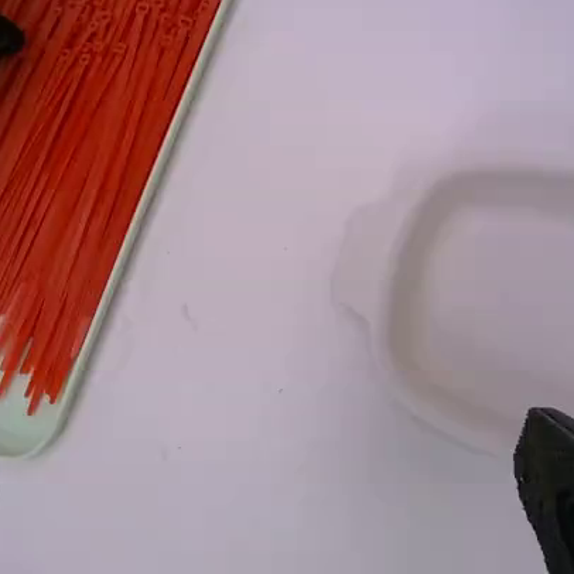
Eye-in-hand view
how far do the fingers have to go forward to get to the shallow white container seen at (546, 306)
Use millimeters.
177 mm
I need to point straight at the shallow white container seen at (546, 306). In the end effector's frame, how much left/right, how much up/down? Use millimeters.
Right by 154 mm, down by 85 mm
